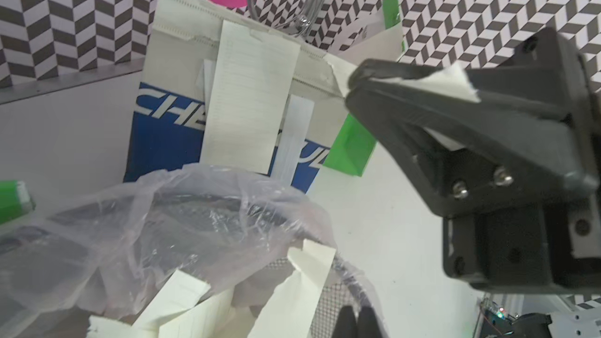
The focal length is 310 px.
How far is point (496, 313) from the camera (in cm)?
58.8
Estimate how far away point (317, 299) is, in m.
0.197
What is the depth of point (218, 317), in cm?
22.5
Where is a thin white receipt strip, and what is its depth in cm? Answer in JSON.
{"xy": [256, 57], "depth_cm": 28.5}
